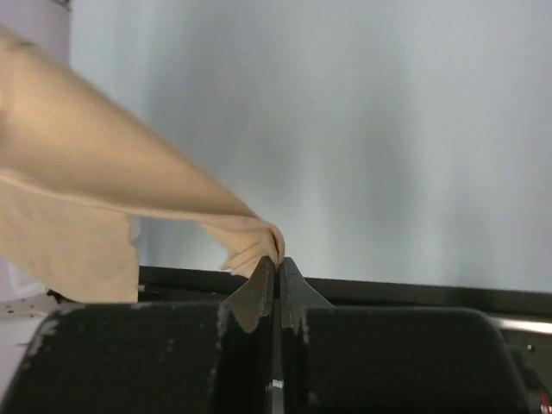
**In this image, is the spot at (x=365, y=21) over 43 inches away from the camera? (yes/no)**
no

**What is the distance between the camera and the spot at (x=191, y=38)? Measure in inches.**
Estimated at 23.6 inches.

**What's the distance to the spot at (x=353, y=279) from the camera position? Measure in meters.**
The camera is 0.456 meters from the spot at (x=353, y=279).

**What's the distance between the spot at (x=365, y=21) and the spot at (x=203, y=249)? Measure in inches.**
17.1 inches

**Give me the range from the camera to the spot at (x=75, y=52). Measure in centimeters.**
Its depth is about 78.6 centimeters.

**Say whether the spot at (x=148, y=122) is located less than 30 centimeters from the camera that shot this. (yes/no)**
no

